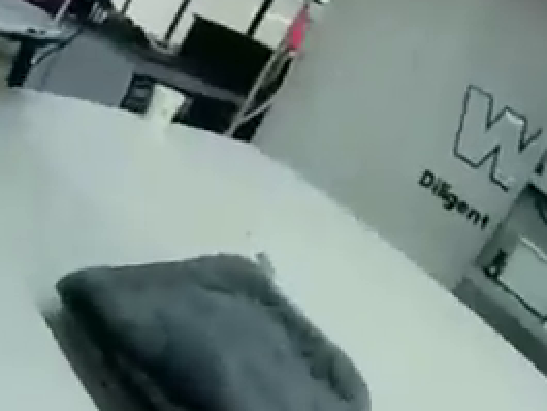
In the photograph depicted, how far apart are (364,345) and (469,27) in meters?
2.726

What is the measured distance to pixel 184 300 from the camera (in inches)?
12.33

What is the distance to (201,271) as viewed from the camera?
0.353 meters

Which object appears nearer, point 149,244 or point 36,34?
point 149,244

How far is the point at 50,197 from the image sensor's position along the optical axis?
421 mm

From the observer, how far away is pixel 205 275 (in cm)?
35.3

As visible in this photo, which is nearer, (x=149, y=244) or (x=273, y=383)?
(x=273, y=383)

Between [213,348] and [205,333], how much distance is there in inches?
0.60

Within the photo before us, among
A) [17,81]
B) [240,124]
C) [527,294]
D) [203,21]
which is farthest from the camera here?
[203,21]

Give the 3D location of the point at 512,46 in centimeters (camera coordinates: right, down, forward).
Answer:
(156.7, -106.0, 241.5)

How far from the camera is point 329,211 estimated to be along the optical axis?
1.079 meters

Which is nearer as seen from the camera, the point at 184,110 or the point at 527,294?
the point at 527,294

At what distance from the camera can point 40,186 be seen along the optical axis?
1.402 feet

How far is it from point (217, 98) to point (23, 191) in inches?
103.73

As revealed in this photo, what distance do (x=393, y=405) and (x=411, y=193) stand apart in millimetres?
2465

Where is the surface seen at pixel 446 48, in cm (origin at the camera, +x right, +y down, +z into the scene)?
(115.0, -104.7, 260.3)

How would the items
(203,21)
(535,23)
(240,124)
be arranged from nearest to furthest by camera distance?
(535,23), (240,124), (203,21)

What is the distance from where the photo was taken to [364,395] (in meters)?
0.312

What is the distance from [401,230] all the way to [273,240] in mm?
2257

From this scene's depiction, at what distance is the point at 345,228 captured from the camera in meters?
1.011

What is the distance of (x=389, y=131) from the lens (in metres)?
2.793

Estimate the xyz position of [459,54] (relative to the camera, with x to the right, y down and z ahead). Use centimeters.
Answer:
(122.4, -100.2, 257.4)

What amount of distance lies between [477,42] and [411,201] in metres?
1.167
